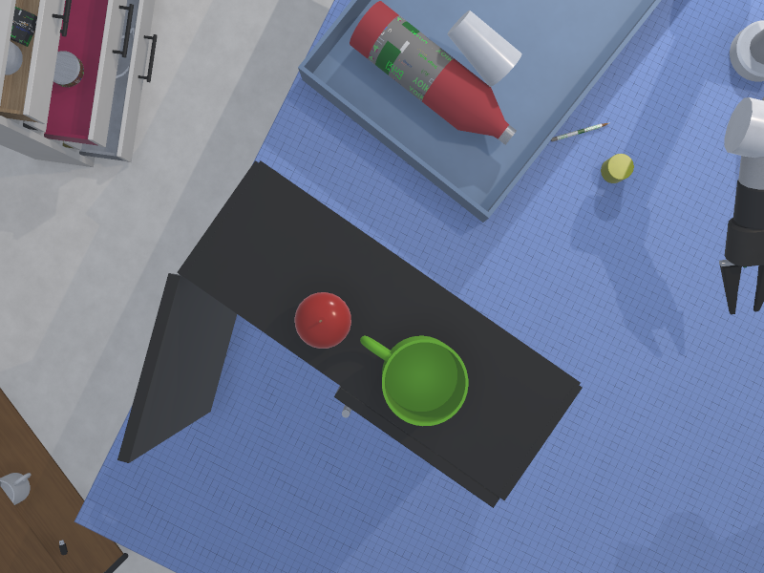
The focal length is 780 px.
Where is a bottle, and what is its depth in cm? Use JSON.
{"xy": [429, 73], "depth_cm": 127.4}
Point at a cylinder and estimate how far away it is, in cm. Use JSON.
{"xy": [617, 168], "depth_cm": 131.7}
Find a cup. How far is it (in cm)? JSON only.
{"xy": [483, 48], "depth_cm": 124.5}
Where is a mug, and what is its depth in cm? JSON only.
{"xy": [421, 379], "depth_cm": 91.1}
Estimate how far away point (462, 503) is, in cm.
134.9
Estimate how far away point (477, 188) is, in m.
1.357
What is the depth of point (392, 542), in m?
1.348
